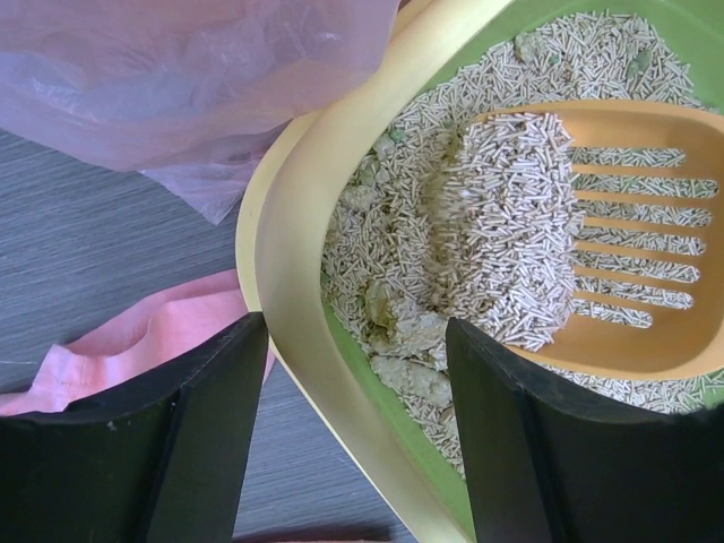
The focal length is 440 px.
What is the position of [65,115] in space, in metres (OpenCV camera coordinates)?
(-0.080, -0.042, 0.118)

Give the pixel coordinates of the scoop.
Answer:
[632, 227]

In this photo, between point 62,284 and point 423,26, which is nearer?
point 423,26

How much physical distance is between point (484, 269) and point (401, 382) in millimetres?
81

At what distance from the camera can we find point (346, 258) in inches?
9.34

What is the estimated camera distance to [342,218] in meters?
0.231

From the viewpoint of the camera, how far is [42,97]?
113 mm

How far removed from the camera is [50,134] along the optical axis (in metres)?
0.132

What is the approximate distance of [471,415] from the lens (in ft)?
0.382

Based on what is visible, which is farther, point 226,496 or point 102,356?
point 102,356

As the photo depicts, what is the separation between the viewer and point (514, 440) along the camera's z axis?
0.279ft

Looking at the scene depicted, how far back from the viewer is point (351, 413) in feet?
0.420

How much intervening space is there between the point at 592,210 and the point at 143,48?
8.14 inches

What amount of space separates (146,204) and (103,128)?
15.7 cm

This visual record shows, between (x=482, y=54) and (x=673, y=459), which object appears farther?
(x=482, y=54)

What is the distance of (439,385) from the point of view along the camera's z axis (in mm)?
242

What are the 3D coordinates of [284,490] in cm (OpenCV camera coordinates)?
(-5.0, 13.9, 28.2)

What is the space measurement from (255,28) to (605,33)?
22.5cm
